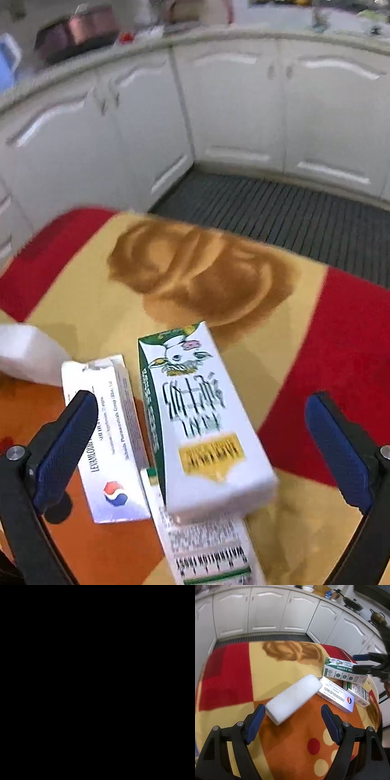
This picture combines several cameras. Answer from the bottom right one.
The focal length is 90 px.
- Is the frost box at pixel (358, 696) nearer the camera than the white foam block at pixel (294, 699), or is it the reverse? Use a full sentence.
- Of the frost box at pixel (358, 696) and the white foam block at pixel (294, 699), nearest the camera position is the white foam block.
- What's the distance between the white foam block at pixel (294, 699) and the patterned blanket at pixel (279, 663)? No need to be exact. Use a full sentence.
- The vector from the white foam block at pixel (294, 699) to the patterned blanket at pixel (279, 663) has a length of 12cm.
- Let me check the distance from the frost box at pixel (358, 696) to pixel (281, 621). No need to be exact. Use a full sentence.
- The segment joining the frost box at pixel (358, 696) and pixel (281, 621) has a length of 129cm.
- How far away from the viewer does the patterned blanket at pixel (279, 663) sit? No need to be exact. Use a full sentence.
- The patterned blanket at pixel (279, 663) sits 22cm from the camera.
- Would you say the green milk carton at pixel (342, 673) or pixel (272, 627) is farther from the camera? Use a full sentence.
- Seen from the camera, of the green milk carton at pixel (342, 673) and pixel (272, 627) the further one is pixel (272, 627).
- How far into the scene is pixel (217, 652), counting from the camera? No need to be exact. Use a full sentence.
- The distance from the camera to pixel (217, 652) is 19cm.
